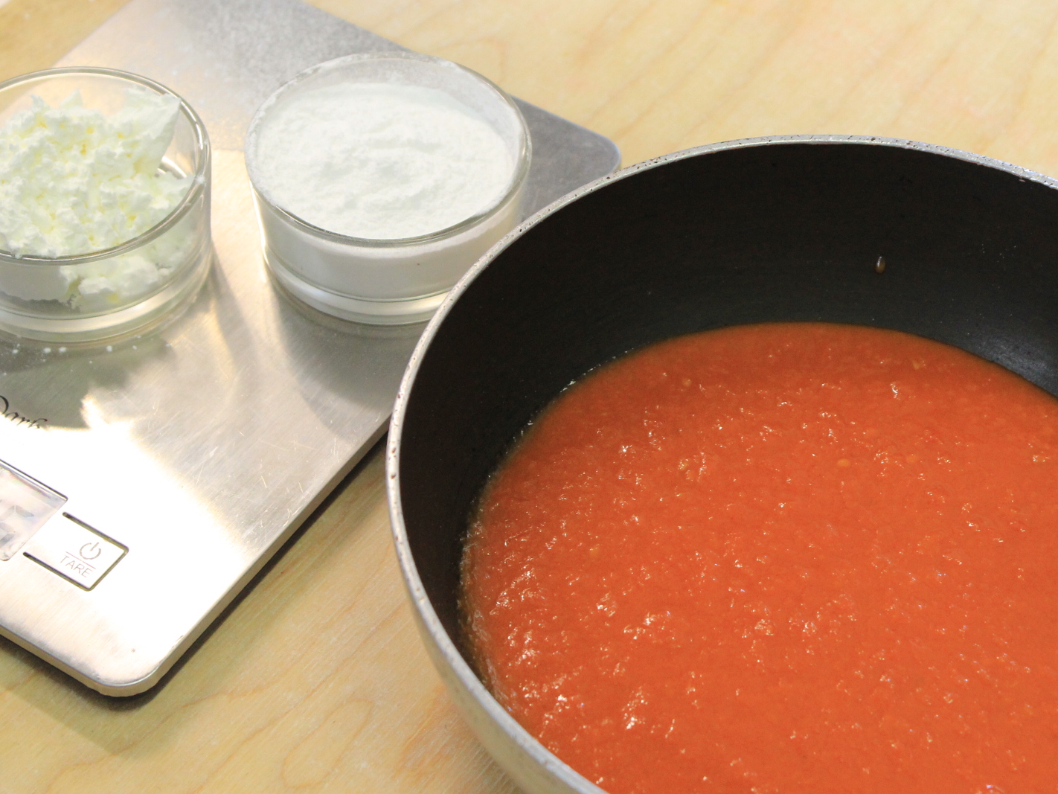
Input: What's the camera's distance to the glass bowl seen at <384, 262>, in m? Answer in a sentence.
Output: Looking through the camera, the glass bowl seen at <384, 262> is about 0.633 metres away.
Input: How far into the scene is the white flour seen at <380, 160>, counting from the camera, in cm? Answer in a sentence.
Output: The white flour seen at <380, 160> has a depth from the camera of 65.6 centimetres.
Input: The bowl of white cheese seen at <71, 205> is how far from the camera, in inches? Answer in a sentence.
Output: Looking through the camera, the bowl of white cheese seen at <71, 205> is about 24.5 inches away.
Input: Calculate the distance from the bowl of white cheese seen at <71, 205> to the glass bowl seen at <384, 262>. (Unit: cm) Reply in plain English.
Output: Straight-line distance, the bowl of white cheese seen at <71, 205> to the glass bowl seen at <384, 262>: 10.2 centimetres.
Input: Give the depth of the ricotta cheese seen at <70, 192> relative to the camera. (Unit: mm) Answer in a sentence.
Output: The camera sees the ricotta cheese seen at <70, 192> at a depth of 623 millimetres.
